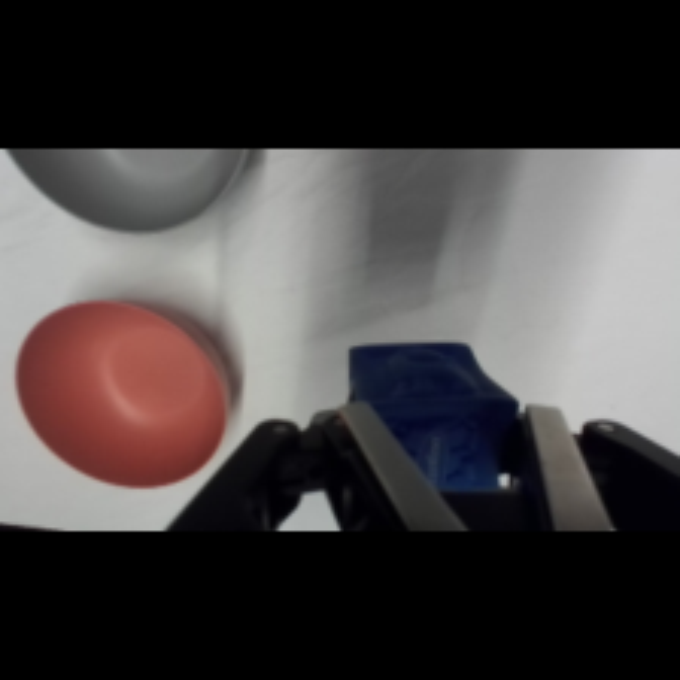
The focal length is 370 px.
The surface at <432, 204> sits 30.6 cm from the camera.
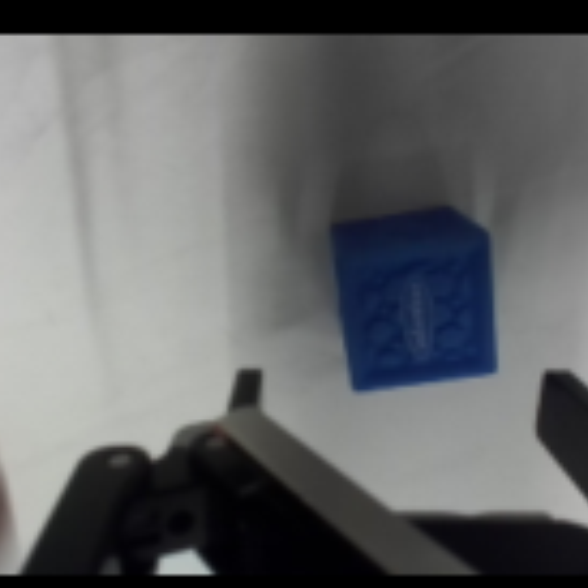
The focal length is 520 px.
The blue cube at <418, 298> sits 17.8 cm from the camera.
